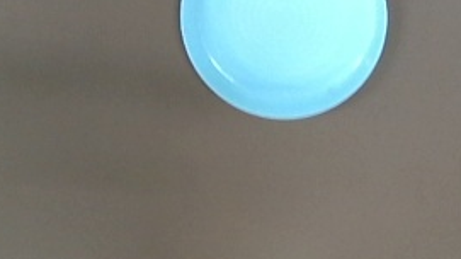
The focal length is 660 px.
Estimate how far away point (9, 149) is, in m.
0.639
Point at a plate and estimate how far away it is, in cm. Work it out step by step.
Location: (286, 19)
Endpoints: (181, 16), (387, 16)
Span in pixels = 387 - 181 = 206 px
Physical span ≈ 18.5 cm
Depth = focal length * physical span / span in pixels = 660 * 18.5 / 206 = 59.3 cm
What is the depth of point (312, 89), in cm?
61.7
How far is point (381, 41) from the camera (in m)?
0.595
